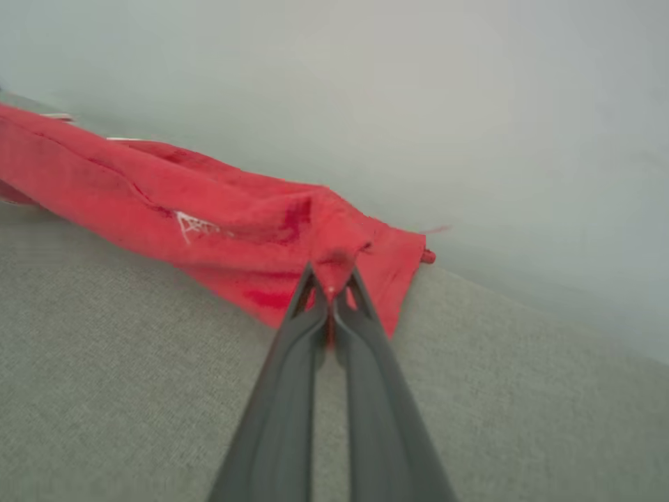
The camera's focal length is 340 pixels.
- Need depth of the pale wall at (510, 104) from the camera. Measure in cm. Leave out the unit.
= 32.5
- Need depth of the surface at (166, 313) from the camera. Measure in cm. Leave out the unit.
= 22.8
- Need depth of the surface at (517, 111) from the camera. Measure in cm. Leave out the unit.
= 32.6
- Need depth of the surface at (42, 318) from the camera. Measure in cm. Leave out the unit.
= 21.6
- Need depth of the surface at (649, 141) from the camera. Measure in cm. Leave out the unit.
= 29.2
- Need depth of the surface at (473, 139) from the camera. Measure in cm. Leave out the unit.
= 36.0
